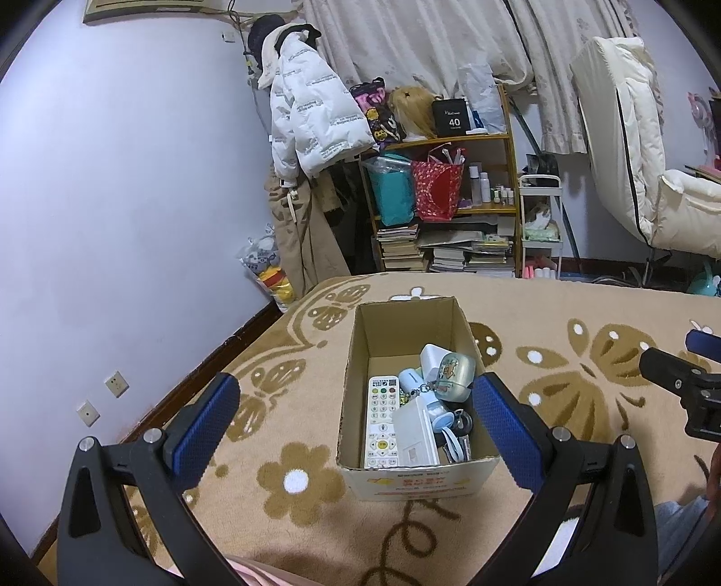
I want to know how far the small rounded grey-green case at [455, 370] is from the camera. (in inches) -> 11
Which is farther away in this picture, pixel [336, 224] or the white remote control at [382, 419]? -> pixel [336, 224]
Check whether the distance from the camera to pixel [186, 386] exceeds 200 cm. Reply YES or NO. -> NO
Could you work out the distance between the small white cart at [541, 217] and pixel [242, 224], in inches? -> 56
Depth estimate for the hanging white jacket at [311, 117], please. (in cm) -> 82
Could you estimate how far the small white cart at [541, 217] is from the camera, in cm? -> 98
